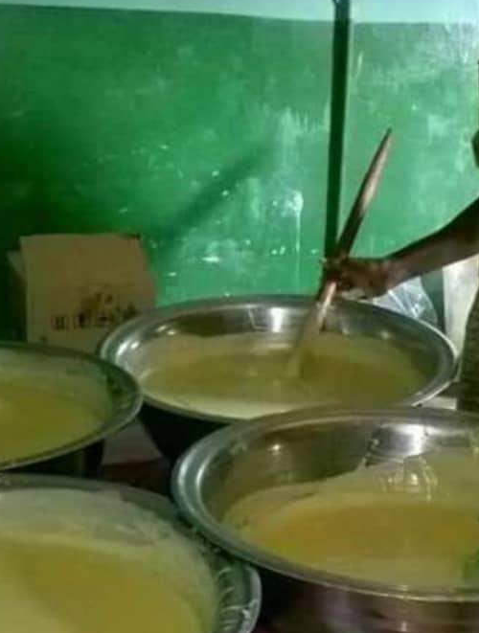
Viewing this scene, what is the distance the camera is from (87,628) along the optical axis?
115 cm

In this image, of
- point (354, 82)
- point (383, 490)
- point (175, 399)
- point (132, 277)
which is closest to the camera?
point (383, 490)

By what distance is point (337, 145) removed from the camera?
249 cm

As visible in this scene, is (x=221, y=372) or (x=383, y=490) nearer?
(x=383, y=490)

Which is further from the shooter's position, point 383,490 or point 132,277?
point 132,277

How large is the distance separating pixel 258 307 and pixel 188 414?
53cm

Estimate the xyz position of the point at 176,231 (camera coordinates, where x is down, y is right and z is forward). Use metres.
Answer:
(-0.17, -0.12, 2.40)

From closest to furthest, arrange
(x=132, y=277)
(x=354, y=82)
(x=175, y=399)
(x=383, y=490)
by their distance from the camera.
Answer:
(x=383, y=490) < (x=175, y=399) < (x=132, y=277) < (x=354, y=82)

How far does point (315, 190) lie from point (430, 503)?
3.80 feet

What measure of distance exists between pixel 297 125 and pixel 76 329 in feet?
2.26

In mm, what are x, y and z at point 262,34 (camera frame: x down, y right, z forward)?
(-548, 46, 2361)

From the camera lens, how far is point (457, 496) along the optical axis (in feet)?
4.76

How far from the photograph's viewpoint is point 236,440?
1.40 metres

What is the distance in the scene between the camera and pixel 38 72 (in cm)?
222

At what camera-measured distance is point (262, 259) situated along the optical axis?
2492 mm

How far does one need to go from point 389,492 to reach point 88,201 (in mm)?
1069

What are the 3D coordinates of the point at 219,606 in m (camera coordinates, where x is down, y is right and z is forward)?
(0.26, -0.02, 1.06)

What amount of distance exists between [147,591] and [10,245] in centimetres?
120

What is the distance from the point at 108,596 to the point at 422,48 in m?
1.63

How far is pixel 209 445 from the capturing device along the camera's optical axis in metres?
1.37

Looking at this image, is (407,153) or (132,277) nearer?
(132,277)

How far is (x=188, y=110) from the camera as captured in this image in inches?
92.7

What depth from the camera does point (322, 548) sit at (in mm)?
1345
